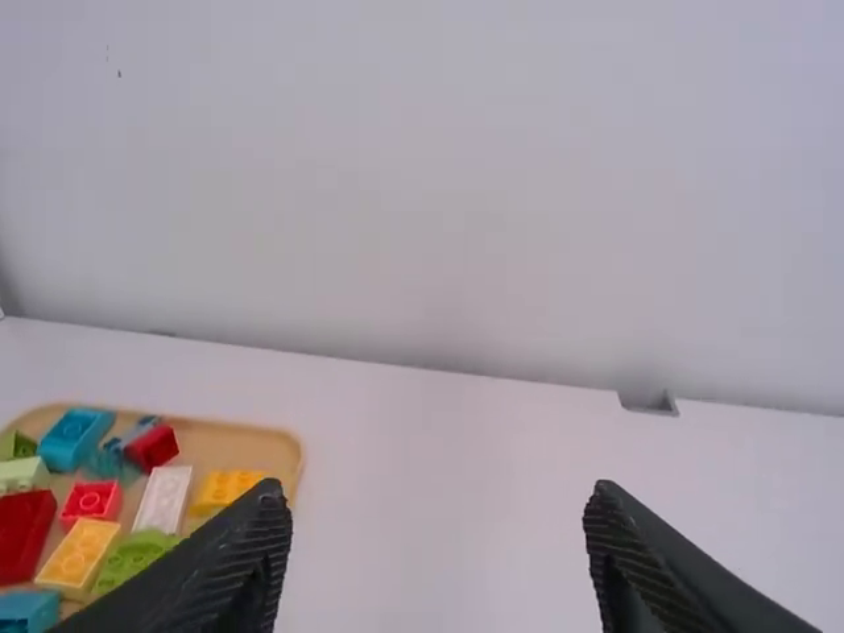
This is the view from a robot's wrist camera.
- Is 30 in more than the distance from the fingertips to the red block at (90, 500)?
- Yes
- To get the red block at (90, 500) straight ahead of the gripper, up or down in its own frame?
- In the gripper's frame, pointing straight at the red block at (90, 500) requires the gripper to move down.
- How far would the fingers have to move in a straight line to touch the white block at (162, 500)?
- Close to 39.9 cm.
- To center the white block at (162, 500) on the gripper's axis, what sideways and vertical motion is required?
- Move the gripper 21.8 cm left and 23.7 cm down.
